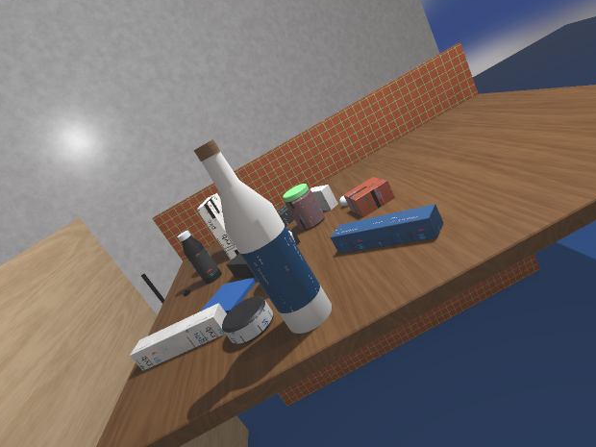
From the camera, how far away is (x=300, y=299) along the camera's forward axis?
1.744 ft

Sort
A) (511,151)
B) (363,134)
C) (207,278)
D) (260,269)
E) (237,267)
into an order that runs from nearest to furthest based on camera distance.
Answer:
1. (260,269)
2. (511,151)
3. (237,267)
4. (207,278)
5. (363,134)

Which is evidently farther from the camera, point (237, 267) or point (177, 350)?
point (237, 267)

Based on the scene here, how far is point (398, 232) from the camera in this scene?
0.624 meters

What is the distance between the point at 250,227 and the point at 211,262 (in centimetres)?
48.2

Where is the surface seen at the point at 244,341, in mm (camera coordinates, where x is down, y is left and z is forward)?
(191, 86, 602)

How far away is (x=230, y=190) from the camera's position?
0.496 metres

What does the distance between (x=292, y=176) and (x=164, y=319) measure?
0.615 metres

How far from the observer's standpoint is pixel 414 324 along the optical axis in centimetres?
148.6

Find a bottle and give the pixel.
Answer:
(199, 258)

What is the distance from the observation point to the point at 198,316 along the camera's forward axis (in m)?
0.688

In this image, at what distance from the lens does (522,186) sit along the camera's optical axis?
597 millimetres

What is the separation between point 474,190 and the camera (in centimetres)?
66.7

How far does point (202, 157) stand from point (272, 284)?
0.644 ft

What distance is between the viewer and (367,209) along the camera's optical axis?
81.1 centimetres

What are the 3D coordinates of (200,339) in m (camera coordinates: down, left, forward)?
(0.211, 0.177, 0.676)

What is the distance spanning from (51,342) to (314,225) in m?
0.658

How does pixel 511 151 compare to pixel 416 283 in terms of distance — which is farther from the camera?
pixel 511 151

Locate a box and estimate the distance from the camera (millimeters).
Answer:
(369,196), 806 millimeters
